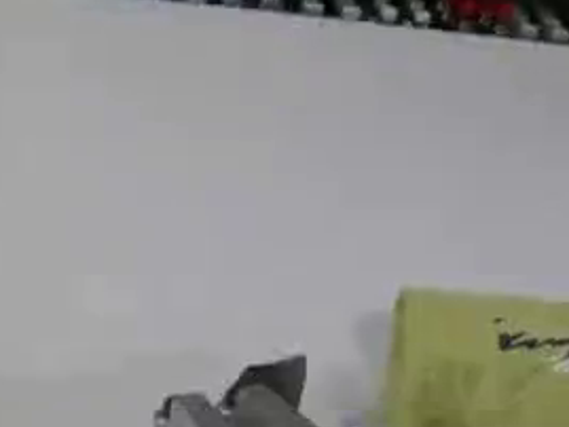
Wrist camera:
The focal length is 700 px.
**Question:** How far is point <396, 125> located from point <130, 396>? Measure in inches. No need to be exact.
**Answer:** 10 inches.

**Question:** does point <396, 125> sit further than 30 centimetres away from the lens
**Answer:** Yes.

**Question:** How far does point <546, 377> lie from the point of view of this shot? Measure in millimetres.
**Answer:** 252 millimetres.

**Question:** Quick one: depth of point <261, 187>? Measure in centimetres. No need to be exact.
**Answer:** 38 centimetres.

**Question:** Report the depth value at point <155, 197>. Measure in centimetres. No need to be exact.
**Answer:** 37 centimetres.

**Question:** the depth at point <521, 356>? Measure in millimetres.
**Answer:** 261 millimetres.

